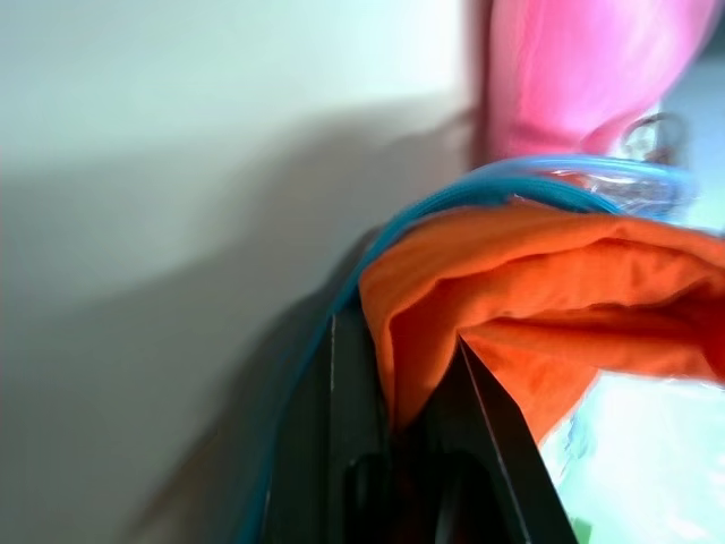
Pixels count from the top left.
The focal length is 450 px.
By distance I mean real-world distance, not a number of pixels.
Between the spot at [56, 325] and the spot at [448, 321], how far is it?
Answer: approx. 59 mm
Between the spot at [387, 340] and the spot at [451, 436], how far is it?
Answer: approx. 16 mm
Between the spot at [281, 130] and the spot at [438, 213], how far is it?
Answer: approx. 39 mm
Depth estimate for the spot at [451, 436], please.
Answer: approx. 60 mm
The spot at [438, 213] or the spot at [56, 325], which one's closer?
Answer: the spot at [56, 325]
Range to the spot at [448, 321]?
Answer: approx. 67 mm
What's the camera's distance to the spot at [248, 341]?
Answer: approx. 93 mm
